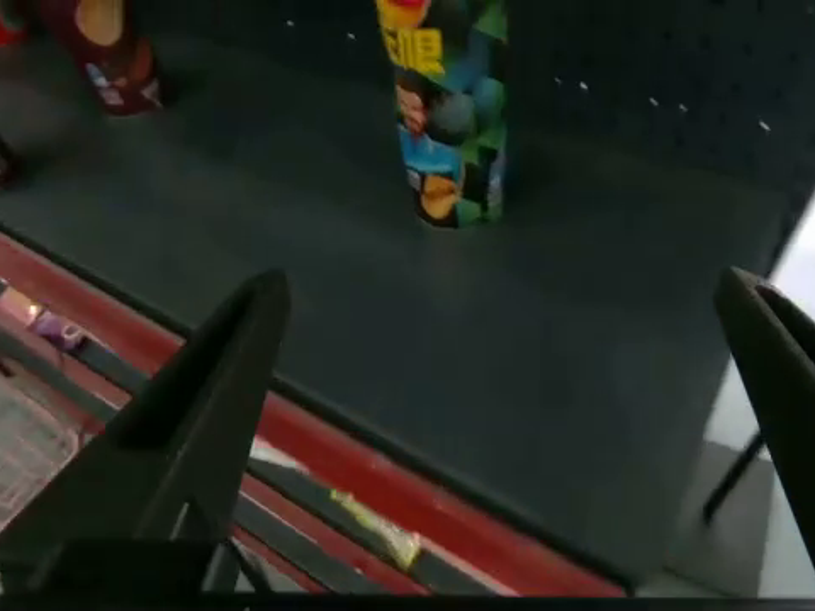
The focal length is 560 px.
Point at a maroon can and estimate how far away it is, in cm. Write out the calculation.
Position in the image: (90, 26)
Opposite edges: (78, 67), (136, 32)
Size in pixels = √((136 - 78)² + (67 - 32)²) = 68 px
True size ≈ 5.8 cm
Distance = focal length · true size / size in pixels = 560 · 5.8 / 68 = 47.8 cm
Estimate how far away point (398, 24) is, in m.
0.281
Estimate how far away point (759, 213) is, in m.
0.381
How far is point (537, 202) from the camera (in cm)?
39.9
